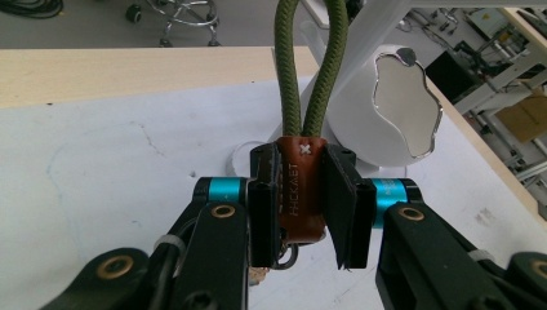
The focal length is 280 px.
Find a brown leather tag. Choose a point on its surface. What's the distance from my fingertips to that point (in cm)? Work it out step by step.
Where the fingertips would meet: at (297, 173), depth ≈ 11.4 cm
Brown leather tag: at (301, 149), depth ≈ 9.0 cm
Ahead = object depth - fingertip depth = 9.0 - 11.4 = -2.4 cm
Right of the fingertips ≈ -0.1 cm
Down from the fingertips ≈ -0.9 cm
Straight-line distance = √(ahead² + right² + down²) = √((-2.4)² + (-0.1)² + (-0.9)²) = 2.6 cm
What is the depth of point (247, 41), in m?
1.55
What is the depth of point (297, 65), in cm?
41.1
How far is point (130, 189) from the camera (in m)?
0.21
